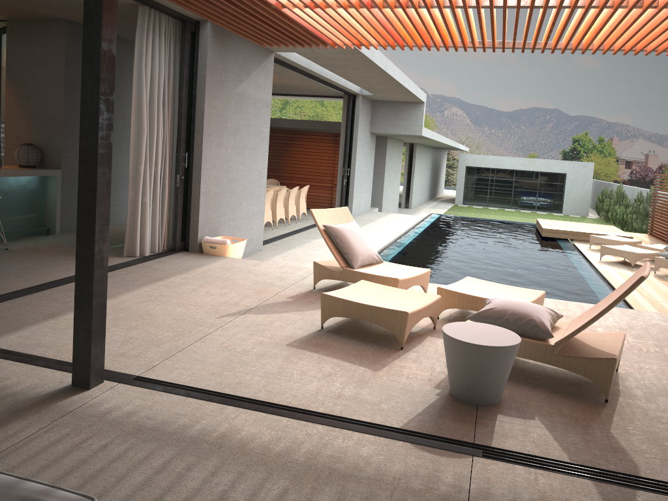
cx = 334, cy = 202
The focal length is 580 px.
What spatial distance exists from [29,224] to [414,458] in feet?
22.3

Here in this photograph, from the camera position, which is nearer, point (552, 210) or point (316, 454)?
point (316, 454)

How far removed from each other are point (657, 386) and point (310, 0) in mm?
4102

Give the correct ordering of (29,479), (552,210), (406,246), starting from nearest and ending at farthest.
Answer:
(29,479) → (406,246) → (552,210)

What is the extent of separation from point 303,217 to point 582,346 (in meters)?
10.8

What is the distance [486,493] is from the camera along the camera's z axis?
2.50 m

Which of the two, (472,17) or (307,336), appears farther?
(472,17)

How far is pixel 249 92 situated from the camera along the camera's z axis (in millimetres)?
8584

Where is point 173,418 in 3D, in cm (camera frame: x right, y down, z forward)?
(-83, 111, 297)

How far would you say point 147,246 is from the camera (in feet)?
22.8

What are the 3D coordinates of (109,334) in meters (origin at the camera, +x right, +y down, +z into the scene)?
(-1.64, 0.97, 4.20)

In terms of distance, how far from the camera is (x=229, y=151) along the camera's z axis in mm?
8143

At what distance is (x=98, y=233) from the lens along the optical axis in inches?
125

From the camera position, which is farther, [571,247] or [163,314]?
[571,247]

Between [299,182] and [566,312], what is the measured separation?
1528cm

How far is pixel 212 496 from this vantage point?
92.0 inches

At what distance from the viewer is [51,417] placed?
2887 millimetres

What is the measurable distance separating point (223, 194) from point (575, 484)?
6.22 m

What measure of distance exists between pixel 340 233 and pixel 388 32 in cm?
227

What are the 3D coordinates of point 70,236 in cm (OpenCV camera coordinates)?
(-363, 47, 794)

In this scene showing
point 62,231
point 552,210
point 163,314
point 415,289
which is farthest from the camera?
point 552,210

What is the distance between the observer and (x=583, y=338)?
4.16m

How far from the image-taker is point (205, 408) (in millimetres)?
3102
